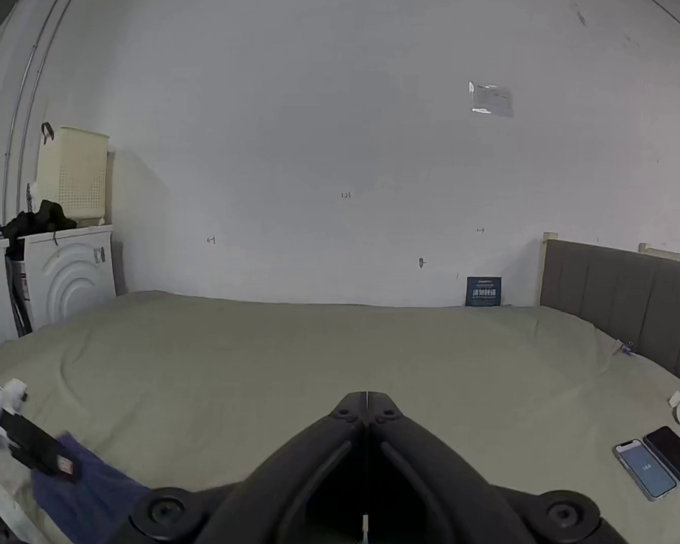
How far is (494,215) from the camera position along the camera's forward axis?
1.171 meters

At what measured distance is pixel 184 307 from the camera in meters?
1.104

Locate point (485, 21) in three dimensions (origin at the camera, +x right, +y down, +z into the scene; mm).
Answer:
(707, -1300, 985)

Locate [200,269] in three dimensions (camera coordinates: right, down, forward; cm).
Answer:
(-68.7, -0.9, 132.8)

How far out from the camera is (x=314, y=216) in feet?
4.073

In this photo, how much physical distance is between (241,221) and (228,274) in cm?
25.6

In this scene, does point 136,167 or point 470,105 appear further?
point 136,167

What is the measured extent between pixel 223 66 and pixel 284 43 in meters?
0.324

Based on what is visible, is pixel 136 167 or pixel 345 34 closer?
pixel 345 34

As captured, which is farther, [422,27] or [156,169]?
[156,169]

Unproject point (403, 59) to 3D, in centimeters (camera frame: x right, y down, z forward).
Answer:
(26.7, -98.0, 108.0)

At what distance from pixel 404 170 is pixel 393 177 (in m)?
0.056

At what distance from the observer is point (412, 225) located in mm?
1212

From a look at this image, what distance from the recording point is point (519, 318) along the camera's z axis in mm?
947

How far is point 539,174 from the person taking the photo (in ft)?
3.655

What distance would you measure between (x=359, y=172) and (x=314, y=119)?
12.58 inches

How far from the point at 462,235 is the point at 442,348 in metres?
0.628

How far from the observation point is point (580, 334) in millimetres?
679

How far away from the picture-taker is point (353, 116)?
115.2cm

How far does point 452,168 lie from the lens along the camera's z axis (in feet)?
3.786

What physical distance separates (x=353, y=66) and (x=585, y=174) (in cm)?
129.2
